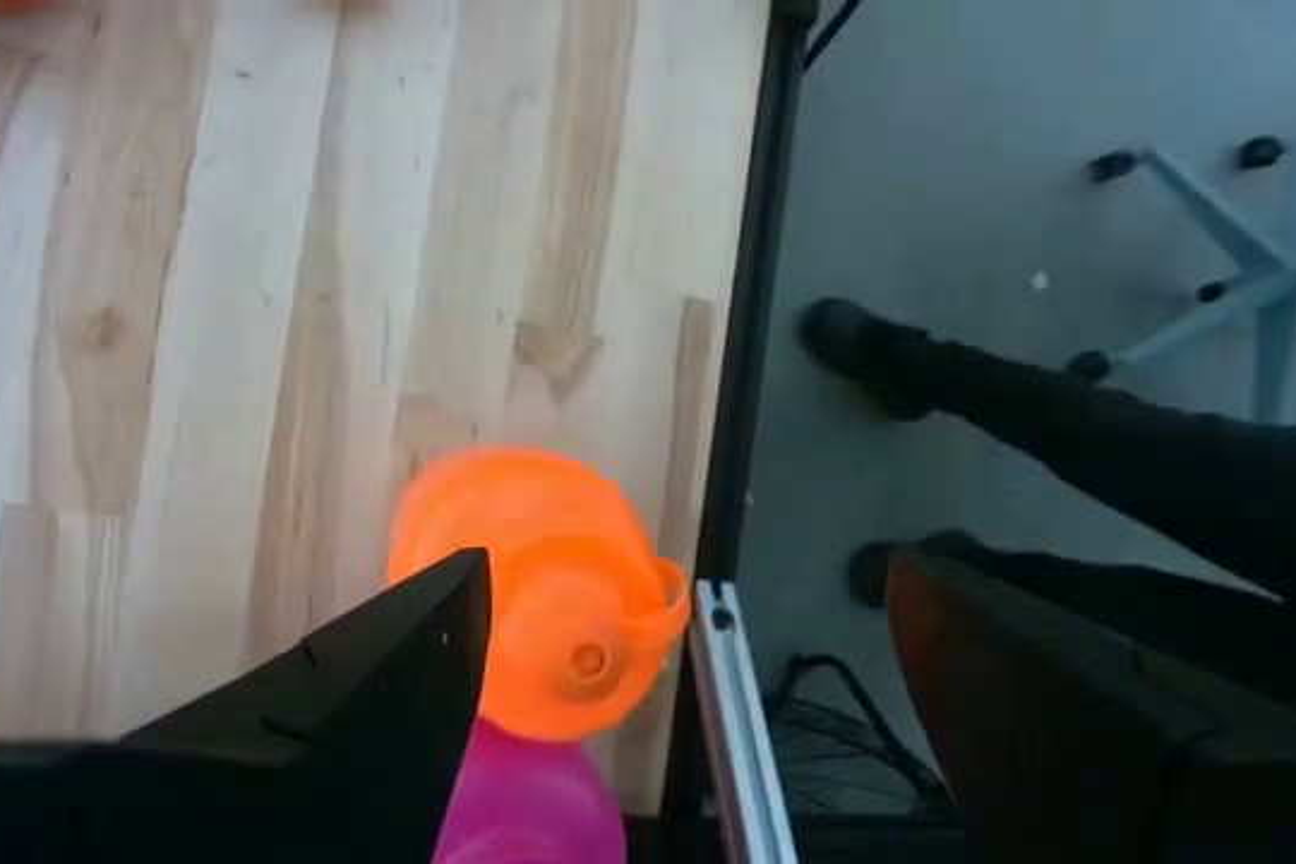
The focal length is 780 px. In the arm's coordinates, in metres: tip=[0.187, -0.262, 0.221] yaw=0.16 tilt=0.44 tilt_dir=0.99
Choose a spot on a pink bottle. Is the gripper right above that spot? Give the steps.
Pink bottle: at (529, 805)
Spot straight below the gripper: (596, 524)
Gap right in the picture ≈ -0.007 m
Gap up in the picture ≈ -0.080 m
Picture right, in the arm's axes = (cos(yaw), sin(yaw)) = (cos(0.16), sin(0.16)) = (0.987, 0.159)
Picture up, in the arm's axes = (-sin(yaw), cos(yaw)) = (-0.159, 0.987)
Move = gap right × picture right + gap up × picture up = -0.007 × (0.987, 0.159) + (-0.080) × (-0.159, 0.987) = (0.006, -0.080) m
New position = tip + move = (0.187, -0.262) + (0.006, -0.080) = (0.193, -0.342) m
Length of the move = √(0.006² + (-0.080)²) = 0.080 m
Lined up (within 0.02 m)? 0.080 ≥ 0.02, so no
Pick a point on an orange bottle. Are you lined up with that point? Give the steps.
Orange bottle: at (536, 589)
Spot straight below the gripper: (596, 524)
Gap right in the picture ≈ -0.014 m
Gap up in the picture ≈ -0.012 m
Picture right, in the arm's axes = (cos(yaw), sin(yaw)) = (cos(0.16), sin(0.16)) = (0.987, 0.159)
Picture up, in the arm's axes = (-sin(yaw), cos(yaw)) = (-0.159, 0.987)
Move = gap right × picture right + gap up × picture up = -0.014 × (0.987, 0.159) + (-0.012) × (-0.159, 0.987) = (-0.012, -0.014) m
New position = tip + move = (0.187, -0.262) + (-0.012, -0.014) = (0.175, -0.276) m
Length of the move = √((-0.012)² + (-0.014)²) = 0.018 m
Lined up (within 0.02 m)? 0.018 < 0.02, so yes
